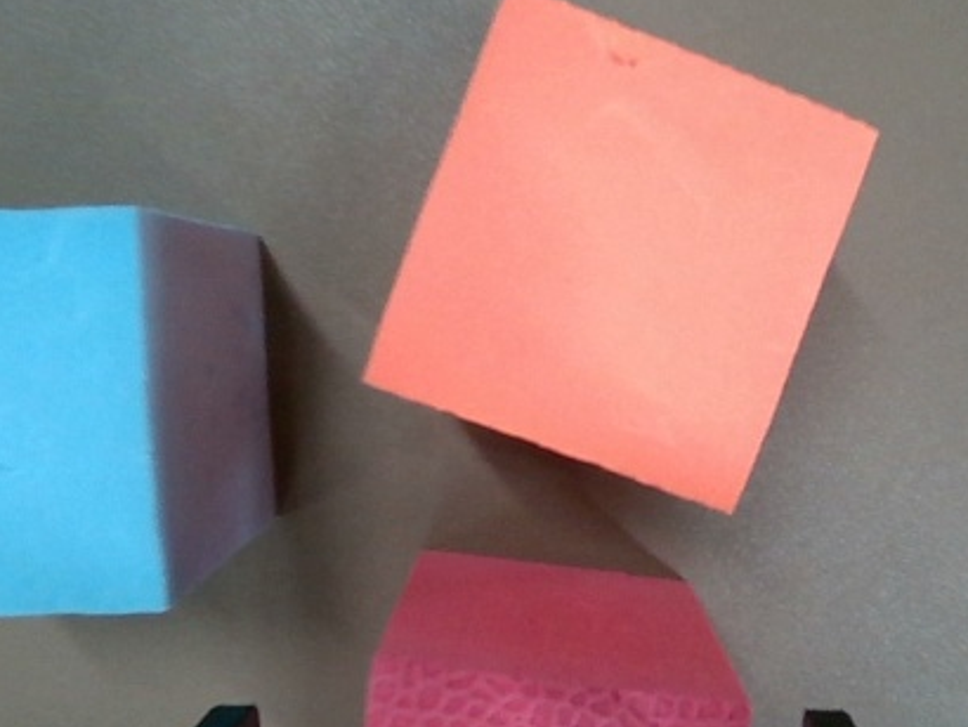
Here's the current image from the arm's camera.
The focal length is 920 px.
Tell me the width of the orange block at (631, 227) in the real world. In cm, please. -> 5.9 cm
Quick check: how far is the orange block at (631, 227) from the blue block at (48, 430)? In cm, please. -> 9.1 cm
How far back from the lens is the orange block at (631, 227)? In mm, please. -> 134 mm
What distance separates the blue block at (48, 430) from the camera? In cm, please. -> 13.4 cm
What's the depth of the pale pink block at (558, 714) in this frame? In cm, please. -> 14.1 cm
